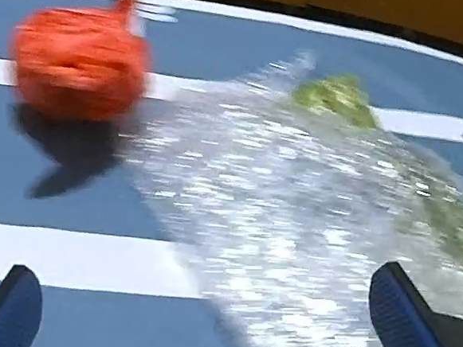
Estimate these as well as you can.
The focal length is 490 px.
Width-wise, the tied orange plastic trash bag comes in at six centimetres.
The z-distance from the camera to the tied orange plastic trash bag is twenty-one centimetres.
